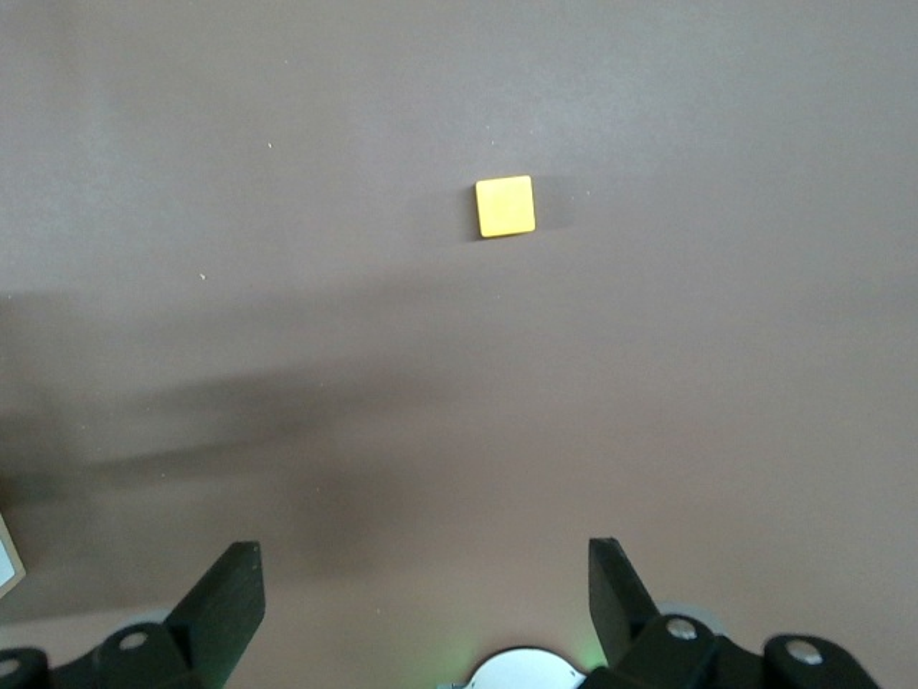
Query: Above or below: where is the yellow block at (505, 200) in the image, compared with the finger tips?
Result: above
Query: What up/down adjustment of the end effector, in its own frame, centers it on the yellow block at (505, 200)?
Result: 153 millimeters up
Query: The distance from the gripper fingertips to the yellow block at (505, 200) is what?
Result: approx 398 millimeters
